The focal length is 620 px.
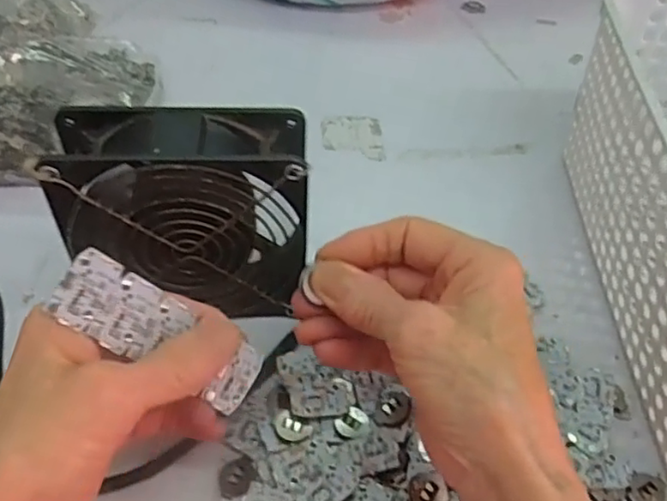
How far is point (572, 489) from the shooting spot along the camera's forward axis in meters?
0.20

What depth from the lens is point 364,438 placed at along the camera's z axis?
0.30 m

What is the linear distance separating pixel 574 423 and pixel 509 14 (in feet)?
1.46

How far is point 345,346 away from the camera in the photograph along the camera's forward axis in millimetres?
263

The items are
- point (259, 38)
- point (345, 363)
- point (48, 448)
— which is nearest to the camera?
point (48, 448)

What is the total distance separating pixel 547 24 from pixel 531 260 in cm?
30.6

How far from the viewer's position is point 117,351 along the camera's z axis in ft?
0.80

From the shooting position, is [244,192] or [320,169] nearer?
[244,192]

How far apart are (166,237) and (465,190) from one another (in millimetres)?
232

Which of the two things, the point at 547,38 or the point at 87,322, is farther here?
the point at 547,38

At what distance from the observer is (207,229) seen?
0.981 ft

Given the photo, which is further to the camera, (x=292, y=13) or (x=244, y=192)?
(x=292, y=13)

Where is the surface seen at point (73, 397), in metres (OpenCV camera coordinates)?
(-0.089, 0.050, 0.212)

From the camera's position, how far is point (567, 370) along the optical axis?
33.2 cm

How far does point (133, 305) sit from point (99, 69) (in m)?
0.27

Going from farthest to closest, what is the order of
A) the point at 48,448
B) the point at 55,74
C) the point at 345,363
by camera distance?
the point at 55,74
the point at 345,363
the point at 48,448

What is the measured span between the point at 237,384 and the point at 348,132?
26.3cm

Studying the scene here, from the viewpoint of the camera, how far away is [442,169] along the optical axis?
457 mm

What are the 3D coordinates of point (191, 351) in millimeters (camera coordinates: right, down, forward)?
(-55, 39, 239)

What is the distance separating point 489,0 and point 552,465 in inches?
21.34

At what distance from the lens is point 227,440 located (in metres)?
0.30

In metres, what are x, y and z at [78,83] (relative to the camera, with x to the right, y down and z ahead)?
(-0.178, -0.116, 0.432)

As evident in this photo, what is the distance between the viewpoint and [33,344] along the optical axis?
228 millimetres
